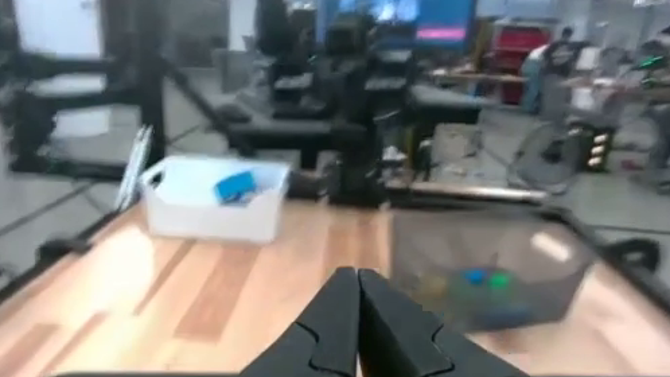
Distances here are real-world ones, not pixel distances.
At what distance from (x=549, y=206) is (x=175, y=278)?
25.89 inches

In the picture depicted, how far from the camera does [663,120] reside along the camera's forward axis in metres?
4.437

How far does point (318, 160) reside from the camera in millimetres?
1132

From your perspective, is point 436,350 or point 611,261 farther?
point 611,261

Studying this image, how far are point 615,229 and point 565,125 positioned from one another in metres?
1.436

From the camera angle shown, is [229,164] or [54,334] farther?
[229,164]

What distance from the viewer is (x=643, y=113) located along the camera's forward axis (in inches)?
178.14

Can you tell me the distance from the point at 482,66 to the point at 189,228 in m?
4.866

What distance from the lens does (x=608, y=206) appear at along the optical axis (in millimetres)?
3744

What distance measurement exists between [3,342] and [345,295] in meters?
0.427

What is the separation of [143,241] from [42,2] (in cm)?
400.5

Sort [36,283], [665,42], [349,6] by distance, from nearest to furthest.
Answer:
[36,283]
[349,6]
[665,42]

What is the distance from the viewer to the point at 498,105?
16.074 ft

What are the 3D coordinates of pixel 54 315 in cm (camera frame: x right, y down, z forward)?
(-27.8, 12.6, 41.1)

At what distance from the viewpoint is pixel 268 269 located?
538 millimetres

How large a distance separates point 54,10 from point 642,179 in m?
5.739

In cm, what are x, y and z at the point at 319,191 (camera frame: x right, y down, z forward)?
(-2.8, 0.7, 77.0)

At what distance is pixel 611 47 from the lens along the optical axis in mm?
4611

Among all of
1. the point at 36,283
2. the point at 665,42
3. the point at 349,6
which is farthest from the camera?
the point at 665,42

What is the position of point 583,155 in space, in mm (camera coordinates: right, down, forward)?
(2416, -316, 4394)

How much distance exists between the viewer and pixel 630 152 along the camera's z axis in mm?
4599

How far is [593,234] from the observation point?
0.694m

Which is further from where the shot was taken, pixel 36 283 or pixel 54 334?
pixel 36 283
